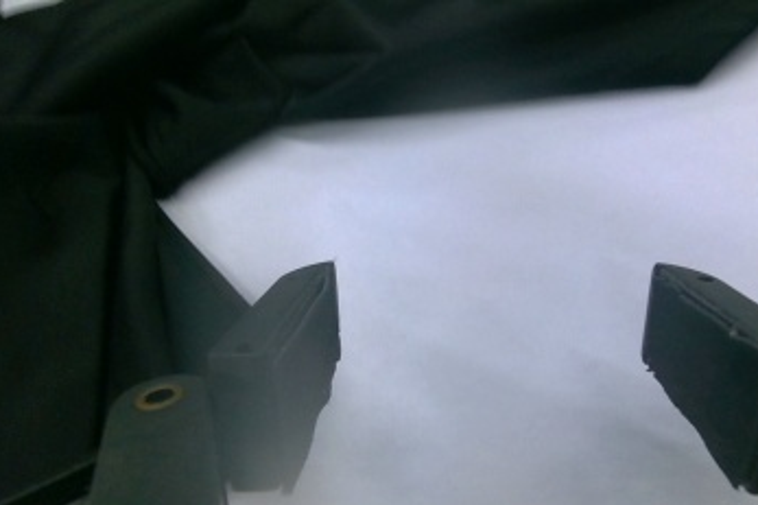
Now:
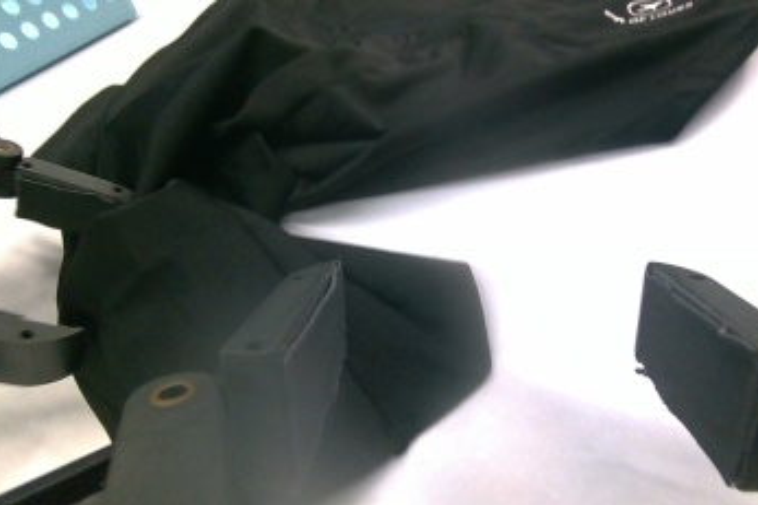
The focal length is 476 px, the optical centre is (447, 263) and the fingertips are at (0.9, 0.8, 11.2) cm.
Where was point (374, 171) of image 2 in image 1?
[377, 87]
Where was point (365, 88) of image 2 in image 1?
[374, 0]
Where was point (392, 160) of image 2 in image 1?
[396, 77]
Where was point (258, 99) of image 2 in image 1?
[259, 1]
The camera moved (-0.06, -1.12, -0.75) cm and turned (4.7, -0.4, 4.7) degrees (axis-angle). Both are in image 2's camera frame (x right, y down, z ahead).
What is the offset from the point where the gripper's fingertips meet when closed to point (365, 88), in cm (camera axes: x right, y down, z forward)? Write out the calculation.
Same point in image 1: (374, 0)
Lens distortion: small
Corrected for the turn = (374, 0) rotated by (-4.7, 0.4, -4.7) degrees = (361, 55)
Disparity in y = 55 − 88 = -33 px
Pixels from centre = 55 − 263 = -208 px
Depth = (focal length × move down − pixels from centre × move ahead) ÷ disparity = (476 × (-1.12) − (-208) × (-0.75)) ÷ (-33) = (-533.12 − 156) ÷ (-33) = -689.12 ÷ (-33) = 20.9 cm
Right of the camera = (x − centre x) × depth ÷ focal length = (365 − 447) × 20.9 ÷ 476 = -3.6 cm
Down from the camera = (y − centre y) × depth ÷ focal length = (88 − 263) × 20.9 ÷ 476 = -7.7 cm
Offset = (right, down, depth) − fingertips = (-3.6, -7.7, 20.9) − (0.9, 0.8, 11.2) = (-4.5, -8.5, 9.7) cm
Between the fingers? no
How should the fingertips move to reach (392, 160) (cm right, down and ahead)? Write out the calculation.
Same point in image 1: (396, 77)
Lens distortion: small
Corrected for the turn = (396, 77) rotated by (-4.7, 0.4, -4.7) degrees = (388, 125)
Disparity in y = 125 − 160 = -35 px
Pixels from centre = 125 − 263 = -138 px
Depth = (focal length × move down − pixels from centre × move ahead) ÷ disparity = (476 × (-1.12) − (-138) × (-0.75)) ÷ (-35) = (-533.12 − 103.5) ÷ (-35) = -636.62 ÷ (-35) = 18.2 cm
Right of the camera = (x − centre x) × depth ÷ focal length = (392 − 447) × 18.2 ÷ 476 = -2.1 cm
Down from the camera = (y − centre y) × depth ÷ focal length = (160 − 263) × 18.2 ÷ 476 = -3.9 cm
Offset = (right, down, depth) − fingertips = (-2.1, -3.9, 18.2) − (0.9, 0.8, 11.2) = (-3.0, -4.7, 7.0) cm
Between the fingers? no
